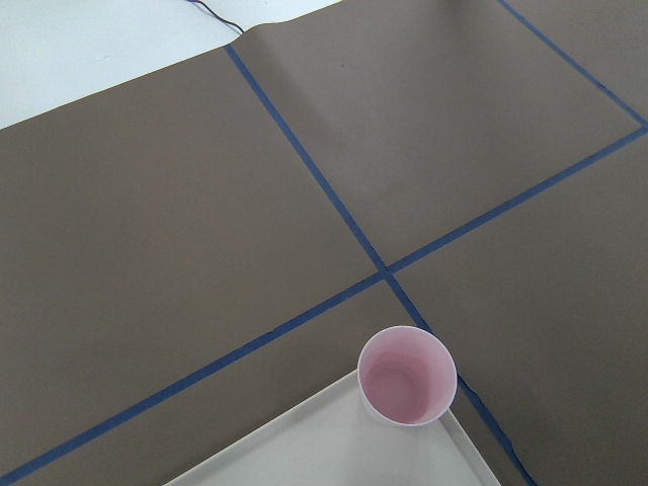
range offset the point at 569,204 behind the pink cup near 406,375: 10 cm
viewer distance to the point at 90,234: 51 cm
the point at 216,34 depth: 81 cm
